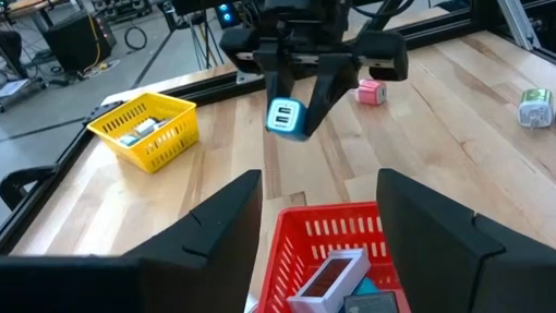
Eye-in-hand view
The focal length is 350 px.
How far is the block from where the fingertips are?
Close to 206mm.

